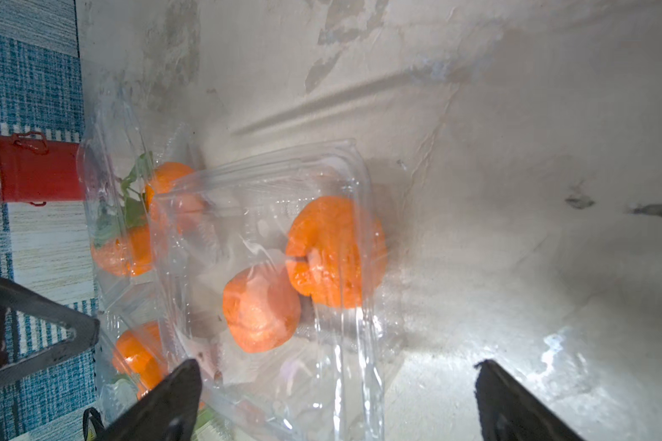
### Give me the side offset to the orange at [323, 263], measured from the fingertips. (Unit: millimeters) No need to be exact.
left: 10 mm

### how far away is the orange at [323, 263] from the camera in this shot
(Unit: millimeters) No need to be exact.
around 155 mm

